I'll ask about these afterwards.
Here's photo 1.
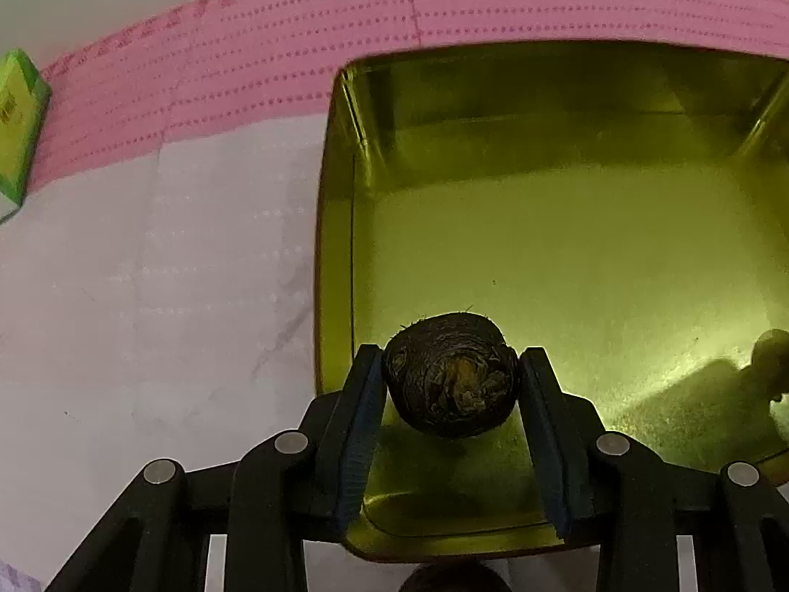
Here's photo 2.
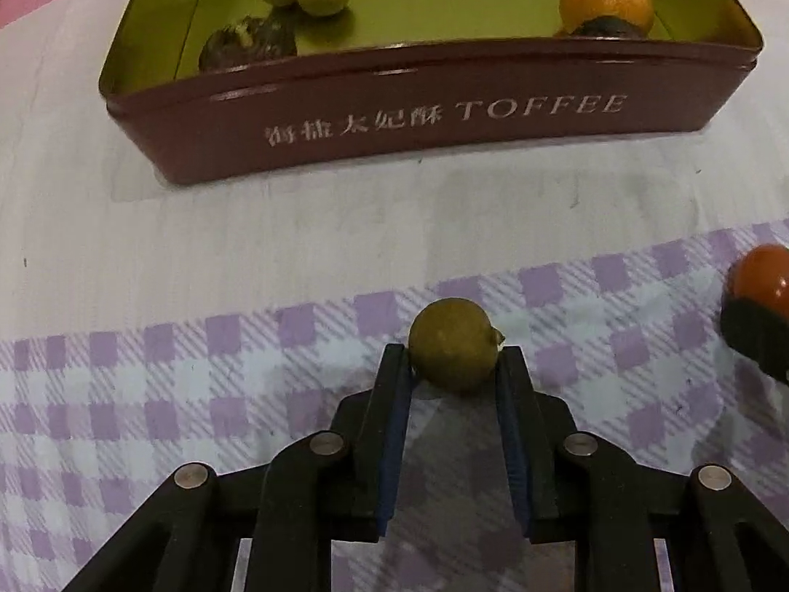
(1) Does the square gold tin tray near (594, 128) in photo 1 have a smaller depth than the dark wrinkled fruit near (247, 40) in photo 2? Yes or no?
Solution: no
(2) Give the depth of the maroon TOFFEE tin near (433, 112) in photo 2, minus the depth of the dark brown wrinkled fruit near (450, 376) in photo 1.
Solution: 28 millimetres
